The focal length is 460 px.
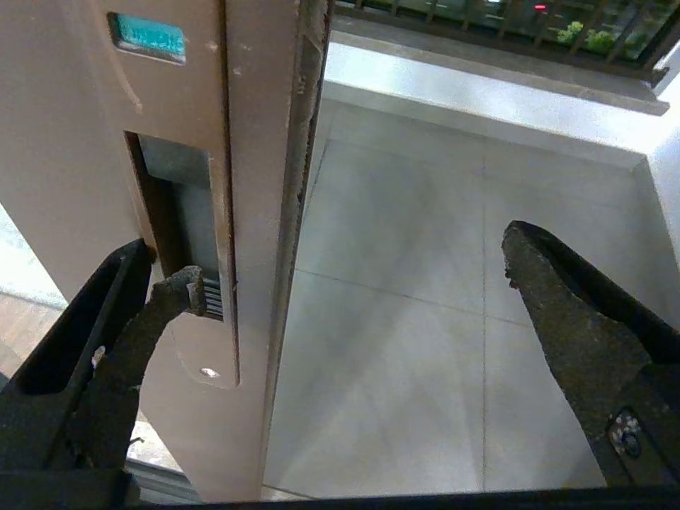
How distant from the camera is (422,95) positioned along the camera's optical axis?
5.412 feet

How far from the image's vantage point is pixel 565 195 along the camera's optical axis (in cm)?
153.5

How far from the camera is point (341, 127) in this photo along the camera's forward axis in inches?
61.11

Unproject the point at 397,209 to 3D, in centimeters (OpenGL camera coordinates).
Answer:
(17.2, 13.9, -141.5)

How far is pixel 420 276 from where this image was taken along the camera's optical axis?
130.8 cm

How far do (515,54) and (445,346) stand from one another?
1.088m

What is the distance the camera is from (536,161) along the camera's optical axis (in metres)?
1.604

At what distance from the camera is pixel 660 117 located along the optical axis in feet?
5.237

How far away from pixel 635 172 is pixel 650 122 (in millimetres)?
178

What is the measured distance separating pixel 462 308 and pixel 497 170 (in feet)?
1.786

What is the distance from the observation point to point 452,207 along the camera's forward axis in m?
1.448

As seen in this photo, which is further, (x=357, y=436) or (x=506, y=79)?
(x=506, y=79)

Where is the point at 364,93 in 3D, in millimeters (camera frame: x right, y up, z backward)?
(82, 571, -1627)

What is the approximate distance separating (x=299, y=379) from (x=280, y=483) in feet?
0.766

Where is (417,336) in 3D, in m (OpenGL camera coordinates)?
(0.200, -0.215, -1.215)

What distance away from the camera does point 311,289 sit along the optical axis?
4.042 feet

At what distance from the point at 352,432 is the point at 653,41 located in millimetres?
1570

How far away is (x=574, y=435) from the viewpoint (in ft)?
3.746

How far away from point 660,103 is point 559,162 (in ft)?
1.081

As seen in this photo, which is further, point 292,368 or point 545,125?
point 545,125
